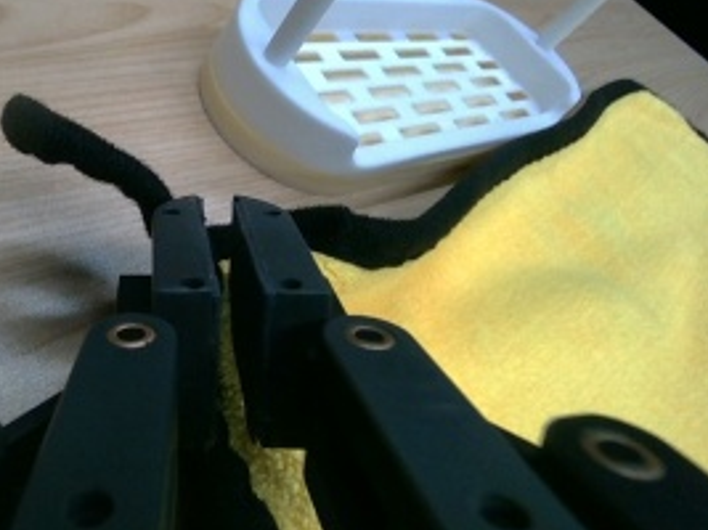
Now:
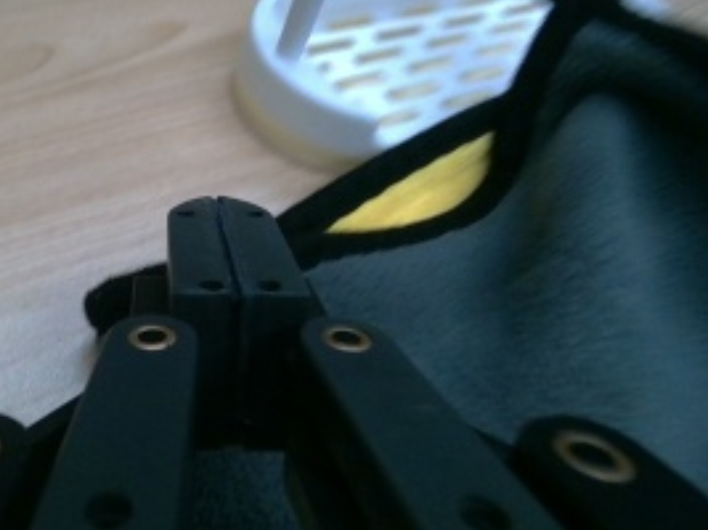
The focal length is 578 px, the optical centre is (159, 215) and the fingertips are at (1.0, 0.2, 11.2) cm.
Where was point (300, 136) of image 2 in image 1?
[276, 145]
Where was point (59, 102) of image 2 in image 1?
[14, 71]
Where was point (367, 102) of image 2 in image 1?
[346, 119]
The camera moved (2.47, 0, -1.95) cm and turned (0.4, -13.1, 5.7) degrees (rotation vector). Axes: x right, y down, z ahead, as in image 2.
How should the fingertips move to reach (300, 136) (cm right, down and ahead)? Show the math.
In image 1: (276, 145)
Lens distortion: small
Without the rotation = (276, 145) rotated by (-0.4, 13.1, -5.7) degrees = (414, 125)
Shift in x = 414 - 300 = 114 px
Pixels from centre = 414 - 159 = 255 px
Depth = (focal length * move right - pixels from centre * move ahead) / shift = (578 * 2.47 - 255 * (-1.95)) / 114 = (1427.66 - (-497.25)) / 114 = 1924.91 / 114 = 16.9 cm
Right of the camera = (x - centre x) * depth / focal length = (300 - 159) * 16.9 / 578 = 4.1 cm
Down from the camera = (y - centre y) * depth / focal length = (136 - 215) * 16.9 / 578 = -2.3 cm
Offset = (right, down, depth) - fingertips = (4.1, -2.3, 16.9) - (1.0, 0.2, 11.2) = (3.1, -2.5, 5.7) cm
Between the fingers? no
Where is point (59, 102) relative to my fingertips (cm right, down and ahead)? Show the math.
In image 1: (14, 71)
Lens distortion: small
Without the rotation = (14, 71) rotated by (-0.4, 13.1, -5.7) degrees = (136, 88)
Shift in x = 136 - 59 = 77 px
Pixels from centre = 136 - 159 = -23 px
Depth = (focal length * move right - pixels from centre * move ahead) / shift = (578 * 2.47 - (-23) * (-1.95)) / 77 = (1427.66 - 44.85) / 77 = 1382.81 / 77 = 18.0 cm
Right of the camera = (x - centre x) * depth / focal length = (59 - 159) * 18.0 / 578 = -3.1 cm
Down from the camera = (y - centre y) * depth / focal length = (102 - 215) * 18.0 / 578 = -3.5 cm
Offset = (right, down, depth) - fingertips = (-3.1, -3.5, 18.0) - (1.0, 0.2, 11.2) = (-4.1, -3.7, 6.8) cm
Between the fingers? no
